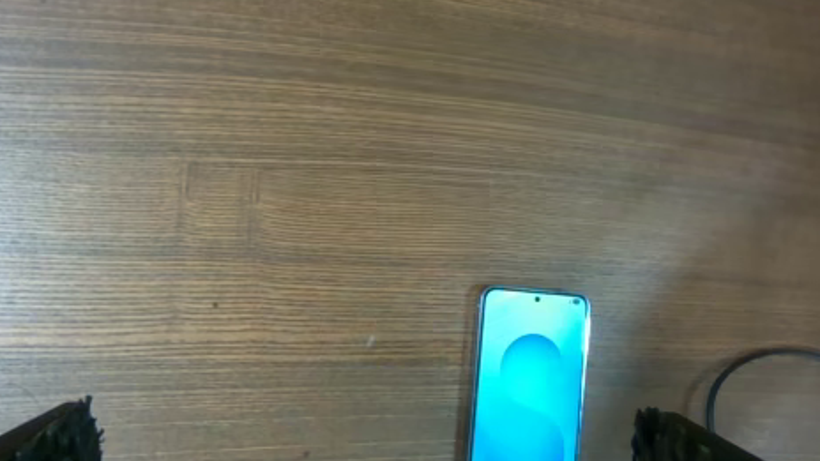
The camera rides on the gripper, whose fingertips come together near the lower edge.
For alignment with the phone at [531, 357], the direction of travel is right.
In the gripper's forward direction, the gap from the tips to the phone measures 8 inches.
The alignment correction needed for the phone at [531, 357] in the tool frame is 4 inches right and 5 inches down.
